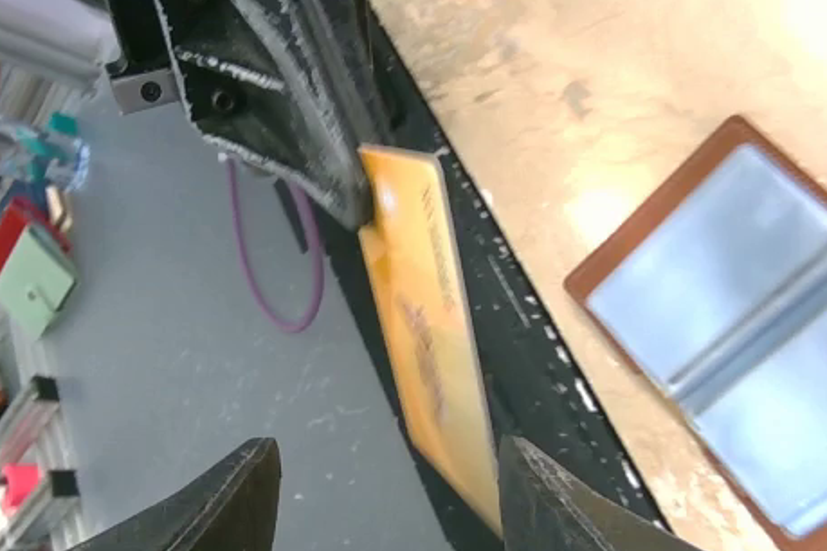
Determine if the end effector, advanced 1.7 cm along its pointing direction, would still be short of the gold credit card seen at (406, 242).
Yes

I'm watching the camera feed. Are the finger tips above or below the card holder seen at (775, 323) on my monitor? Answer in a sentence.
The finger tips appear below the card holder seen at (775, 323) in the 2D image.

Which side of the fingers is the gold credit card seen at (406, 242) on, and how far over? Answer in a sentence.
Measured sideways from the fingers, the position of the gold credit card seen at (406, 242) is 0.4 cm to the right.

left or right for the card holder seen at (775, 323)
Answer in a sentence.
Relative to the end effector, the card holder seen at (775, 323) falls on the right.

